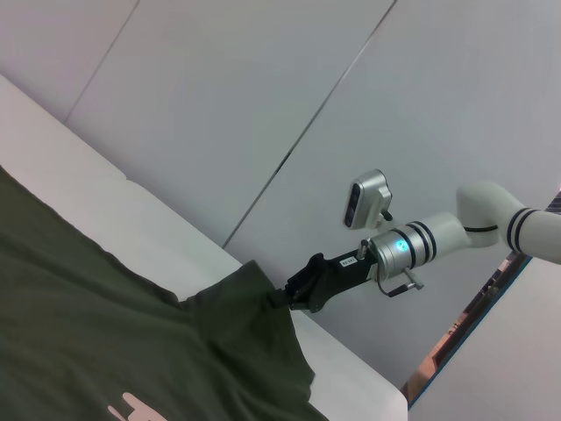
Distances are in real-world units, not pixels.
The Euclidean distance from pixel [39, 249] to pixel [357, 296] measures 547 millimeters.
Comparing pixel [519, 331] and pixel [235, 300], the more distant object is pixel [519, 331].
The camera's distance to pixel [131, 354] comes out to 442 millimeters.
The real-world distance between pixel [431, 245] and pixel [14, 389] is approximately 483 millimeters.
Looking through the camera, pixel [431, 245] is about 655 millimeters away.
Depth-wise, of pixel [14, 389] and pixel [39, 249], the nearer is pixel [14, 389].
